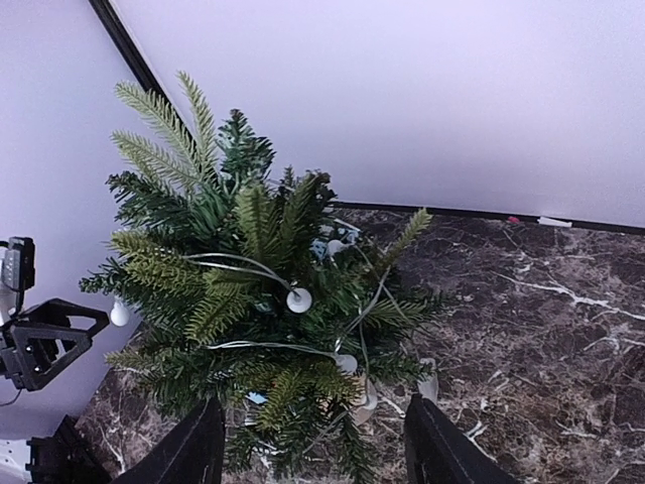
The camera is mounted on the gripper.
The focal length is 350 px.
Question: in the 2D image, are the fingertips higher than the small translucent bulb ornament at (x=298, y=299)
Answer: No.

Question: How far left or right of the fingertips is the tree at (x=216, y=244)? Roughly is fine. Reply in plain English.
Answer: The side-to-side move that centers the gripper on the tree is 6 cm to the left.

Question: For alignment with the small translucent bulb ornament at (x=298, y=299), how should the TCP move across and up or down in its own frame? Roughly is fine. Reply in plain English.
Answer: To center the small translucent bulb ornament at (x=298, y=299) on the tool axis, the gripper moves 1 cm to the left and 3 cm down.

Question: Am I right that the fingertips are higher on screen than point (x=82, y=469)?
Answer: Yes.

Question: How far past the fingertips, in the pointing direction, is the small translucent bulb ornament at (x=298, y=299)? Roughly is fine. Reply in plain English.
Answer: The gripper's remaining advance to be level with the small translucent bulb ornament at (x=298, y=299) is 11 cm.

